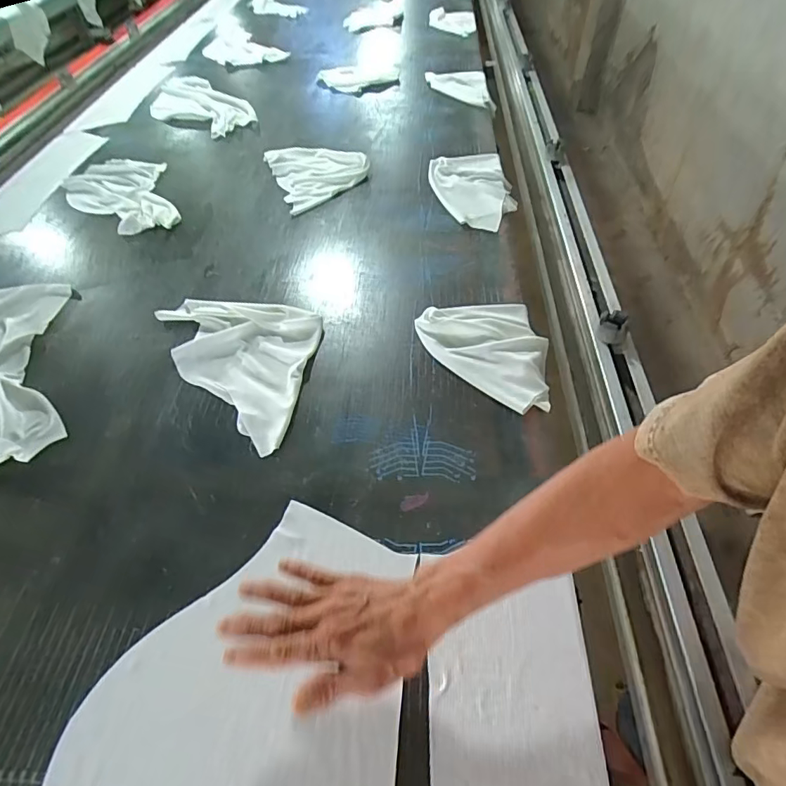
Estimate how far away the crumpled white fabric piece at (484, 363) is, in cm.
66.6
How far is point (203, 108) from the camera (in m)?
1.25
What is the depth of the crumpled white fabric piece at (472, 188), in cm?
96.2
